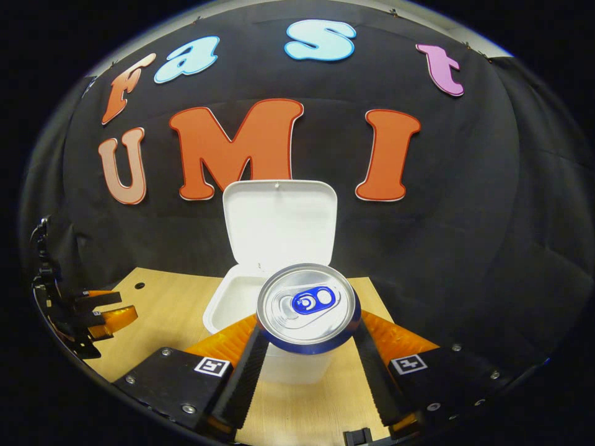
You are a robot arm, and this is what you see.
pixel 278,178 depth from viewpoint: 17.9in.
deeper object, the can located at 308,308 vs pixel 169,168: Pixel 169,168.
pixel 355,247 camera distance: 23.2in.
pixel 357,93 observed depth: 14.1in.
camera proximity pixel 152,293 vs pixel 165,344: Pixel 165,344.
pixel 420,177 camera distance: 18.5in.
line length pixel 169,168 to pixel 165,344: 21.8in.
